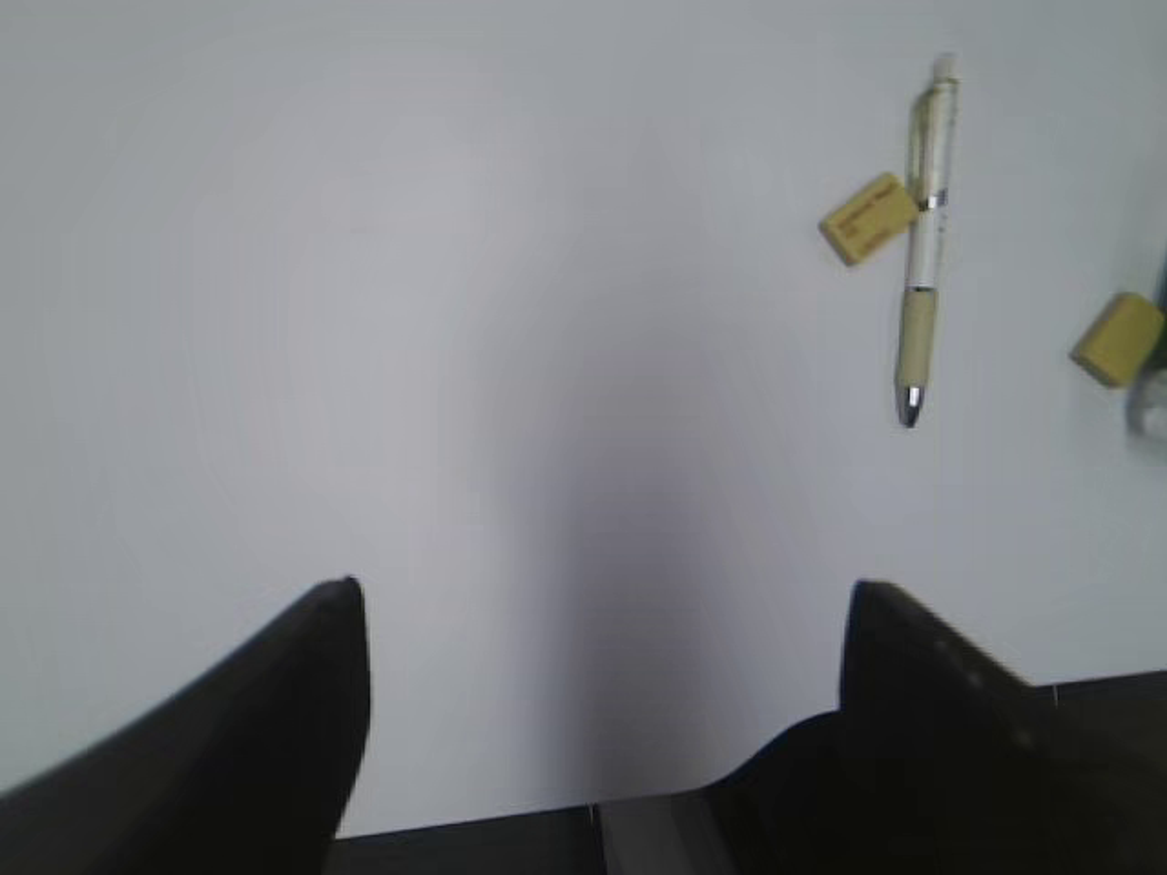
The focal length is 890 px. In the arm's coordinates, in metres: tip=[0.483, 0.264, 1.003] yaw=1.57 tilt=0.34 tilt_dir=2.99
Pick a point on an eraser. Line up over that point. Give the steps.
Eraser: at (881, 210)
Going straight down, the gripper lands at: (560, 471)
Offset right in the image: about 0.121 m
Offset up in the image: about 0.100 m
Image right, in the arm's axes = (cos(yaw), sin(yaw)) = (cos(1.57), sin(1.57)) = (0.001, 1.000)
Image up, in the arm's axes = (-sin(yaw), cos(yaw)) = (-1.000, 0.001)
Move = offset right * image right + offset up * image up = 0.121 * (0.001, 1.000) + 0.100 * (-1.000, 0.001) = (-0.100, 0.121) m
Target = tip + move = (0.483, 0.264) + (-0.100, 0.121) = (0.383, 0.385) m
Distance to move = sqrt((-0.100)^2 + 0.121^2) = 0.157 m
Lined up to begin with (within 0.02 m)? 0.157 >= 0.02, so no
